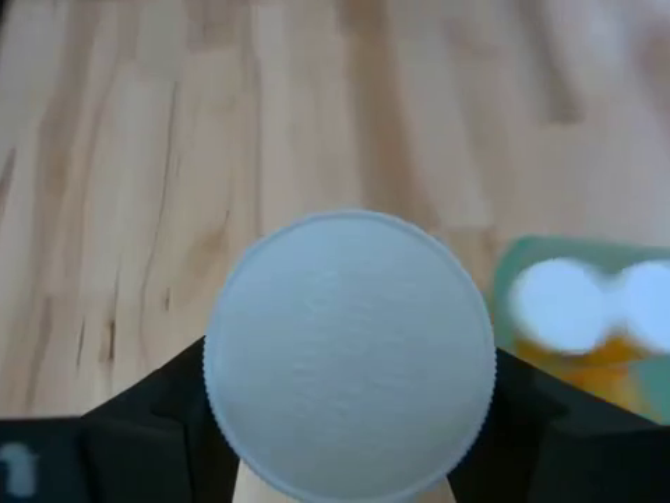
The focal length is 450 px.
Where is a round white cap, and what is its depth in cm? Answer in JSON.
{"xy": [561, 309], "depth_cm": 20.6}
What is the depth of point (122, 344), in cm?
28.5
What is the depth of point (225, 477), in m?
0.080
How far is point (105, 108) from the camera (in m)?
0.363
